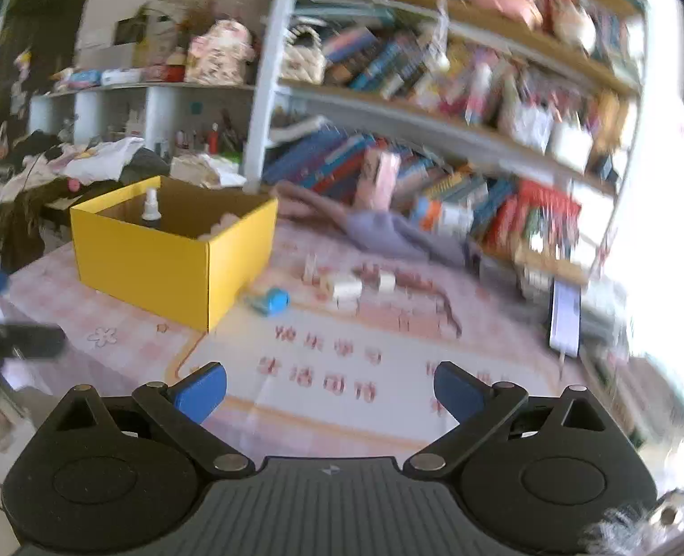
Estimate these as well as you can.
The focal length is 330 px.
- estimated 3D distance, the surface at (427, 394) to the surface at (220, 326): 26 centimetres
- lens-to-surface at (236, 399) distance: 30 centimetres
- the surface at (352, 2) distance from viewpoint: 64 centimetres
